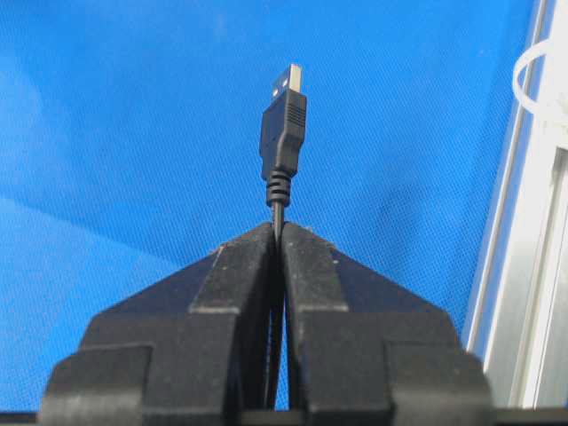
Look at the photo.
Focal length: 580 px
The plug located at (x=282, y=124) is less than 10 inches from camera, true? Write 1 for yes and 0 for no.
1

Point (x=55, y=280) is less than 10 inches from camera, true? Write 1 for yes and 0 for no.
1

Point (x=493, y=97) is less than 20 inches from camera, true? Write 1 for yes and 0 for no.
1

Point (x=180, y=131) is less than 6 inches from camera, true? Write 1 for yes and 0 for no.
0

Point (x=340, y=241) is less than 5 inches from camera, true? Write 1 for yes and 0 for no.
0

